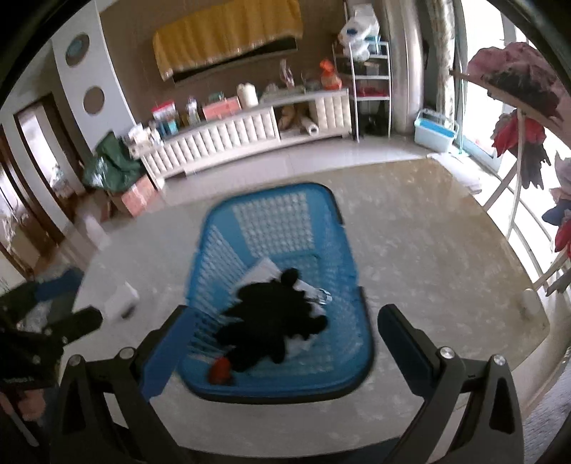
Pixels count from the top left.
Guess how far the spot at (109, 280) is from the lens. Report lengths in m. 0.439 m
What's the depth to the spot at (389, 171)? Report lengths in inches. 19.6 in
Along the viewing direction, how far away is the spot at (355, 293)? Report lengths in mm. 206 mm
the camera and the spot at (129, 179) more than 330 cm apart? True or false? False
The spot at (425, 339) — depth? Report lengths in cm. 6.9 cm
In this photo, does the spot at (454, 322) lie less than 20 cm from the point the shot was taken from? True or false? False
